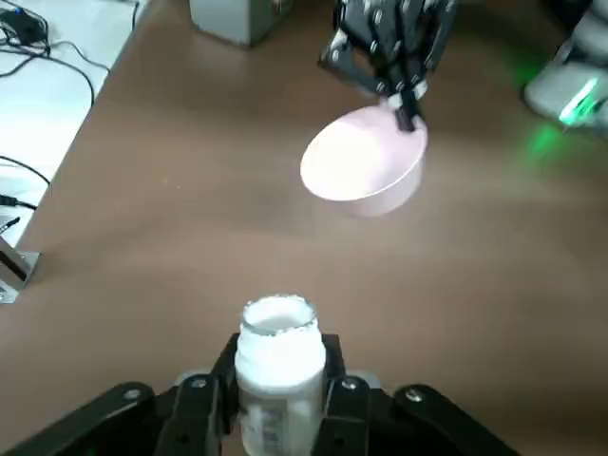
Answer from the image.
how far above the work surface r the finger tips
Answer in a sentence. I'd estimate 32cm.
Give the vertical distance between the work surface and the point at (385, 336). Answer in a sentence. It's 0cm up.
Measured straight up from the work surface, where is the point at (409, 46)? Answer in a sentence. Its height is 31cm.
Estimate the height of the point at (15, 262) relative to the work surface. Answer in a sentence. Its height is 4cm.
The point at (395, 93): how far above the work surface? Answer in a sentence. Its height is 27cm.
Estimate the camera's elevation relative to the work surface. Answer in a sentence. The camera is at 48cm.
